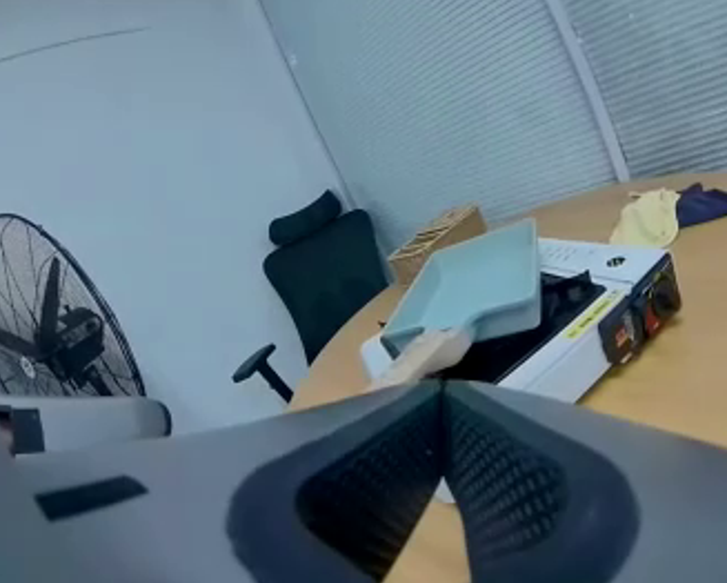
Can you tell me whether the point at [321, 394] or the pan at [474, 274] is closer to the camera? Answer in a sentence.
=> Between the point at [321, 394] and the pan at [474, 274], the one more in the foreground is the pan at [474, 274].
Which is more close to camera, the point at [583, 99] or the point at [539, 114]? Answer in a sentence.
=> Looking at the point at [583, 99] and the point at [539, 114], what sits nearer the lens is the point at [583, 99].
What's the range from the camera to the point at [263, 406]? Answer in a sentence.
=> The camera sees the point at [263, 406] at a depth of 140.8 centimetres.
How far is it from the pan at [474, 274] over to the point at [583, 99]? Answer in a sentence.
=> The actual distance between the pan at [474, 274] and the point at [583, 99] is close to 62.2 centimetres.
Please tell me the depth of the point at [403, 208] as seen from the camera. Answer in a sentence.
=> Along the camera's viewing axis, the point at [403, 208] is 123.9 centimetres out.
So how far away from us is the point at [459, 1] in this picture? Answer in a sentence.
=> Seen from the camera, the point at [459, 1] lies at a depth of 66.8 centimetres.
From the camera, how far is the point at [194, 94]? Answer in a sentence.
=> The estimated depth of the point at [194, 94] from the camera is 125.3 centimetres.
